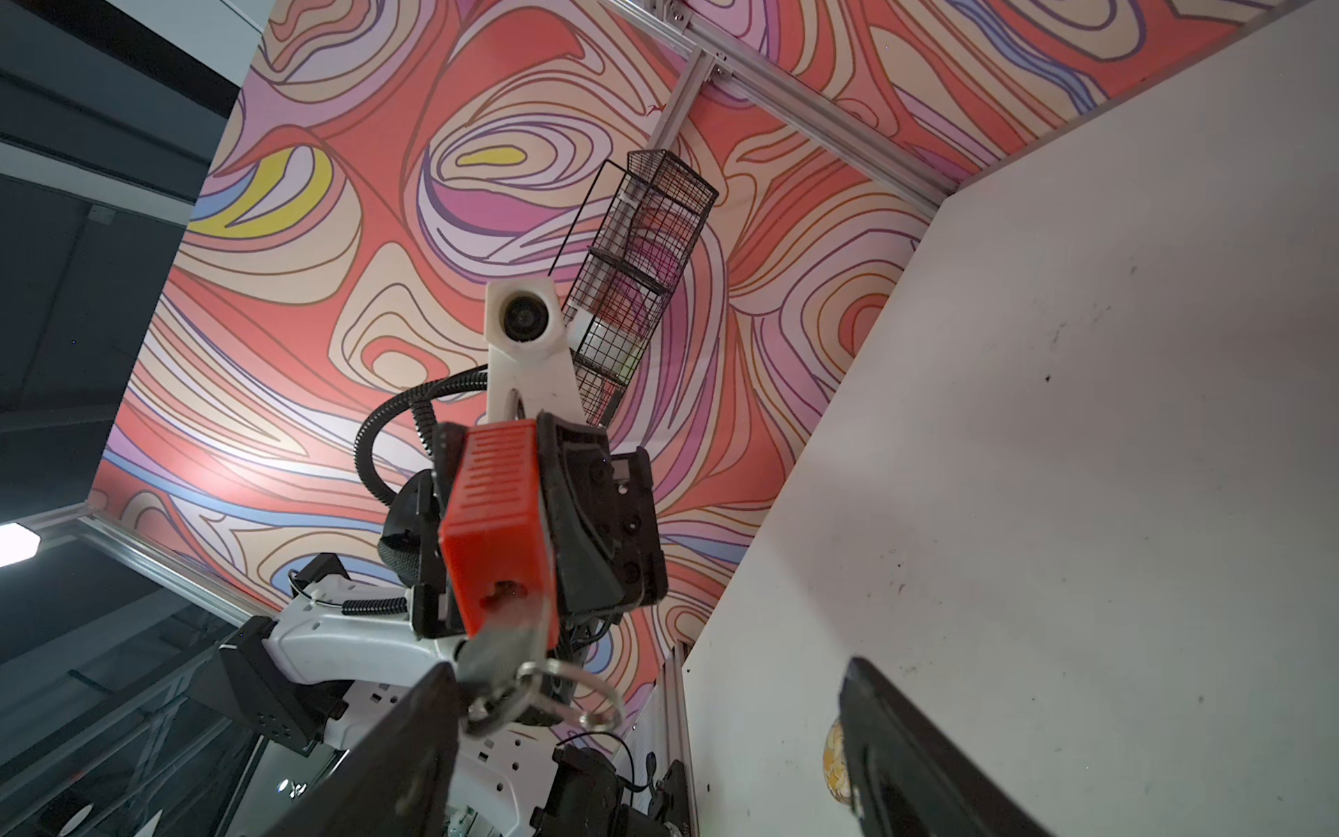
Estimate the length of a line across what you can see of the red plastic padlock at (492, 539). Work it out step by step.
Real span ≈ 2.1 cm
Edges: (440, 546), (545, 533)
Apparent span = √((545 − 440)² + (546 − 533)²) = 106 px
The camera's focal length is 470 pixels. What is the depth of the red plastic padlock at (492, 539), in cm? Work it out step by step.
Distance from the camera = focal length × real span / apparent span = 470 × 2.1 / 106 = 9.3 cm
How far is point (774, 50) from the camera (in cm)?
61.6
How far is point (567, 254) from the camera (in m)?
0.685
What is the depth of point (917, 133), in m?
0.602
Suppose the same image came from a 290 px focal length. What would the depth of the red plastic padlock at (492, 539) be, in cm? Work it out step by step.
Distance from the camera = focal length × real span / apparent span = 290 × 2.1 / 106 = 5.7 cm
